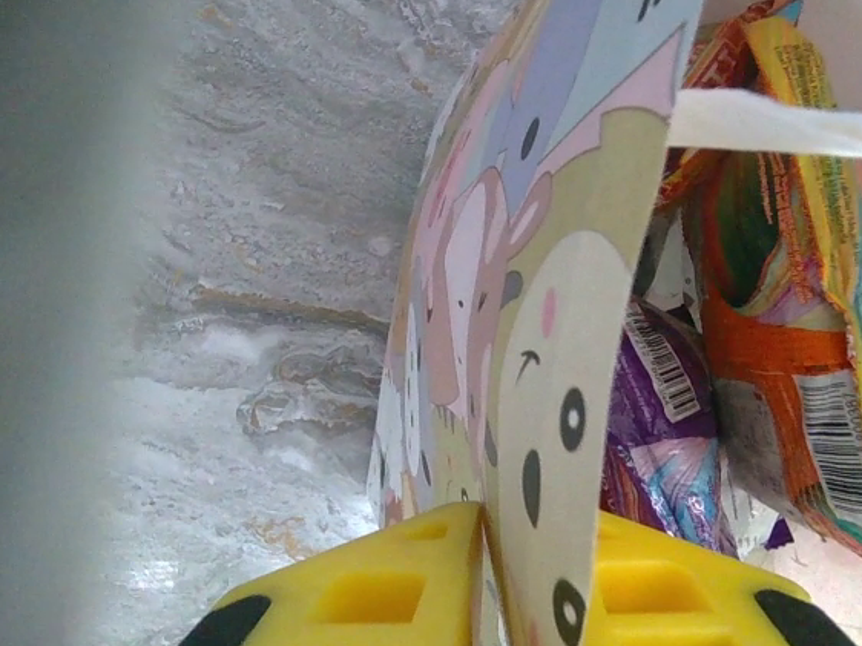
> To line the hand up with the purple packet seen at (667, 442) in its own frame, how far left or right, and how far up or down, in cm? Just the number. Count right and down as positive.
(4.4, 3.1)
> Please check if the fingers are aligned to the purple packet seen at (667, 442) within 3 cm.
No
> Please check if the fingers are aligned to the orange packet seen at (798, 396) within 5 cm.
No
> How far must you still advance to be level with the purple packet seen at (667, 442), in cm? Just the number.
6.1
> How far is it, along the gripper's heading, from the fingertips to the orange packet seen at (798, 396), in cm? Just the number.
5.6
